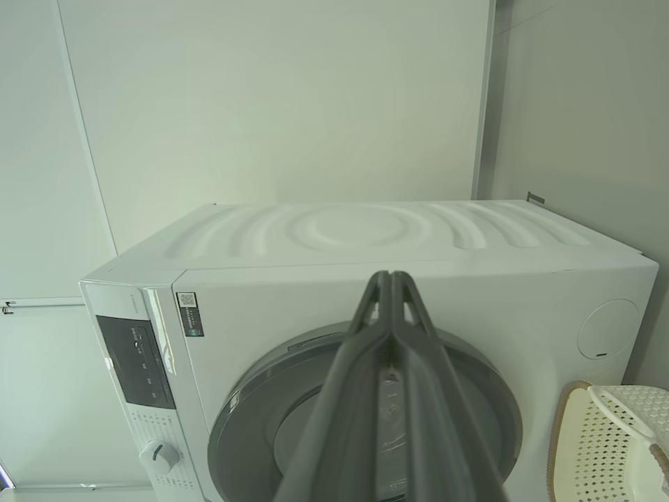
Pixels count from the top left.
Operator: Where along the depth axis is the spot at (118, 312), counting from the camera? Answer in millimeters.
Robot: 434
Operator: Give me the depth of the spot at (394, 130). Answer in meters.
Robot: 0.953
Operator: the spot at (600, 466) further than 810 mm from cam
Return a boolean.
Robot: false
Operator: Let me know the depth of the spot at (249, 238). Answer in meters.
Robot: 0.518
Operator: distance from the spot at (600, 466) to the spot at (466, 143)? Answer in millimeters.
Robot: 822
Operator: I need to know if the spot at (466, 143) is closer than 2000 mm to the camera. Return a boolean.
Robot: true
